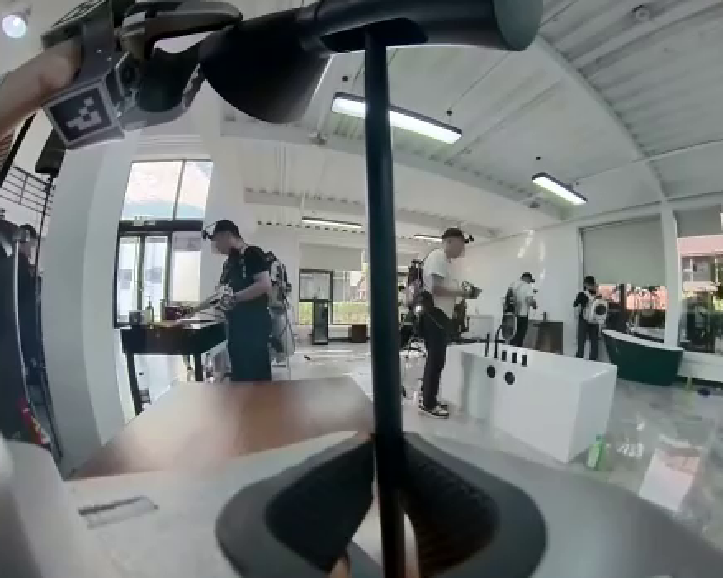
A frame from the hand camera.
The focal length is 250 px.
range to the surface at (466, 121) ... 2.24 m
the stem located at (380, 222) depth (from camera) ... 0.10 m
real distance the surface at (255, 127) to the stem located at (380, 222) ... 3.06 m
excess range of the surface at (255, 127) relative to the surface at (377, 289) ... 2.27 m
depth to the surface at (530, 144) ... 2.37 m
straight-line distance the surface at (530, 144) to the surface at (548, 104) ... 0.70 m
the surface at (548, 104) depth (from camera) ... 1.71 m
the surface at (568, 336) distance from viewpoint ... 3.82 m
